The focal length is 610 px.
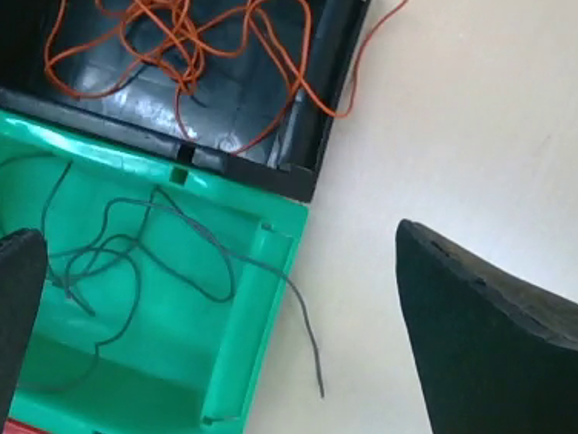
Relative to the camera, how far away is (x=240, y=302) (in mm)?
281

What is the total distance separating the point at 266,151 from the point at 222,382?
11.8 cm

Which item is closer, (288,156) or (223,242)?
(288,156)

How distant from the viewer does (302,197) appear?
282 millimetres

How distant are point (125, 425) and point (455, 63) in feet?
0.782

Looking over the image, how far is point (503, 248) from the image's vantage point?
324mm

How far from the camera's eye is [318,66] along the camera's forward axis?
28.3cm

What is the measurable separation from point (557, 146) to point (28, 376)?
0.288 metres

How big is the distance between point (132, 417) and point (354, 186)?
15.5cm

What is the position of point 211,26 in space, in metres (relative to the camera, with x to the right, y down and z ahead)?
(-0.042, -0.102, 0.318)

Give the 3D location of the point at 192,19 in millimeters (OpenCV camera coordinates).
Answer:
(-52, -107, 318)

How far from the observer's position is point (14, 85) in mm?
304

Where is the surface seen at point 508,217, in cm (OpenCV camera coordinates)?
(11.2, 0.0, 32.4)

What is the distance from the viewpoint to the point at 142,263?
1.056 feet

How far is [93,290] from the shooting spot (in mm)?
323

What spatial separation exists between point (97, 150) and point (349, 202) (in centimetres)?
13.7

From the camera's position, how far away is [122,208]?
321 millimetres

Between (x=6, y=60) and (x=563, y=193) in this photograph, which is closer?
(x=6, y=60)

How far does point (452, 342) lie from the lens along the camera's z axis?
0.380 feet

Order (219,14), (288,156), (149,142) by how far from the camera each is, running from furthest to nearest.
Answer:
(219,14) > (288,156) > (149,142)

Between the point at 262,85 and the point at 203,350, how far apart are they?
14.3 cm

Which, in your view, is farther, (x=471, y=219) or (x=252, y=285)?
(x=471, y=219)

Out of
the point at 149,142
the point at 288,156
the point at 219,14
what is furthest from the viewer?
the point at 219,14
